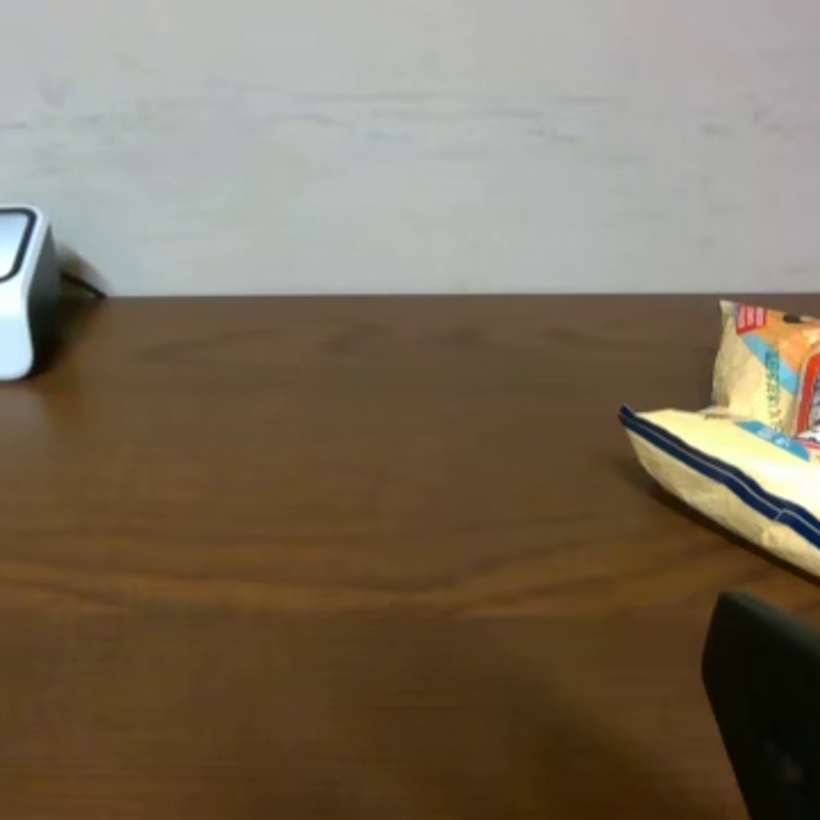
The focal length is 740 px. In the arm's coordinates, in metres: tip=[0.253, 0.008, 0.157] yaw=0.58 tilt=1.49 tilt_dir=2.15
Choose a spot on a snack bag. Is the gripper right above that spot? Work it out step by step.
Snack bag: at (789, 458)
Going straight down, the gripper lands: below the image
Error right in the image ~ 0.210 m
Error up in the image ~ 0.207 m
Image right, in the arm's axes = (cos(yaw), sin(yaw)) = (cos(0.58), sin(0.58)) = (0.836, 0.548)
Image up, in the arm's axes = (-sin(yaw), cos(yaw)) = (-0.548, 0.836)
Move = error right * image right + error up * image up = 0.210 * (0.836, 0.548) + 0.207 * (-0.548, 0.836) = (0.062, 0.288) m
New position = tip + move = (0.253, 0.008) + (0.062, 0.288) = (0.315, 0.296) m
Distance to move = sqrt(0.062**2 + 0.288**2) = 0.295 m
Lined up (within 0.02 m)? 0.295 >= 0.02, so no
